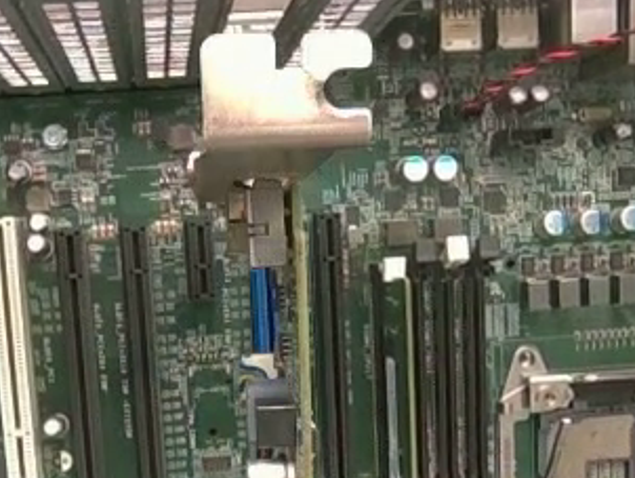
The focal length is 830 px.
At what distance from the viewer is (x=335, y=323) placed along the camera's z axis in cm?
27.1

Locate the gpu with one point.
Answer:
[270,359]

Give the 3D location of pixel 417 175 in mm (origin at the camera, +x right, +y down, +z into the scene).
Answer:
(31, -19, 273)

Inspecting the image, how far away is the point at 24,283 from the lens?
252 millimetres

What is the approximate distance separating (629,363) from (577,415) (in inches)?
1.01

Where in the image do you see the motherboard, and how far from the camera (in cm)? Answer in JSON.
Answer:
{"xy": [593, 253], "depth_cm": 29.1}

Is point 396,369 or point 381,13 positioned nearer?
point 381,13

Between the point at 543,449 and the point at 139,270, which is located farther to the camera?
the point at 543,449

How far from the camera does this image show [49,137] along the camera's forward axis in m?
0.26

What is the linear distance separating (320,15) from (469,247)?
0.319 feet

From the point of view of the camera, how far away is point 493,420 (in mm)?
285

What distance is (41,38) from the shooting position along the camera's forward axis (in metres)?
0.20

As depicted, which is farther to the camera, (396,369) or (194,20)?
(396,369)

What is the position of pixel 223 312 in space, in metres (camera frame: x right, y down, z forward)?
(-0.031, 0.024, 0.268)

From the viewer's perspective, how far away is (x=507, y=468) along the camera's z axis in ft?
0.93

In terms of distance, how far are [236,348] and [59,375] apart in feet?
0.19

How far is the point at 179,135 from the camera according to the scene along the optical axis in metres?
0.27

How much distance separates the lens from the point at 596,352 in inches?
11.47

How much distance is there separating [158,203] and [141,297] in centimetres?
3.2
